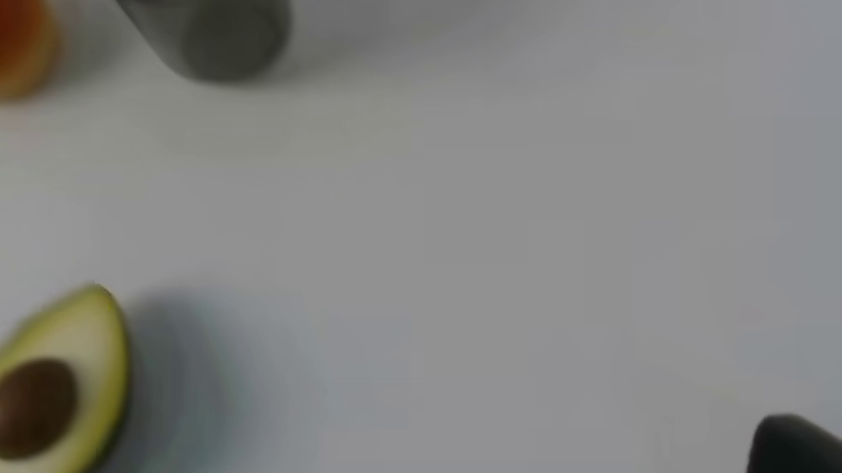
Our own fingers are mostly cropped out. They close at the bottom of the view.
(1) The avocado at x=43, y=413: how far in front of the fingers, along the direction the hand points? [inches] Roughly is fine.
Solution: 8 inches forward.
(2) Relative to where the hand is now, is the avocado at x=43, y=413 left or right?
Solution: Left, no doubt.
